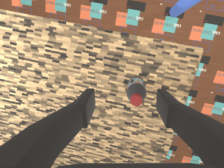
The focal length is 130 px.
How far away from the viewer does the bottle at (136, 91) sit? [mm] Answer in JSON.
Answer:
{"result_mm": 340}
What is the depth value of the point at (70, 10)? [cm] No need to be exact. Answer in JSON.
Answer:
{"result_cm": 124}
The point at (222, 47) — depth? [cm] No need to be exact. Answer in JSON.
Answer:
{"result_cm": 109}
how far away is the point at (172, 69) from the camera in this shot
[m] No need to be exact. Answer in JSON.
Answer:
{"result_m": 0.42}
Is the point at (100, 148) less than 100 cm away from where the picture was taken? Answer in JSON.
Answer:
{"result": true}
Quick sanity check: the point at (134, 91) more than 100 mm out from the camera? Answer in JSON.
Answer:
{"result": true}
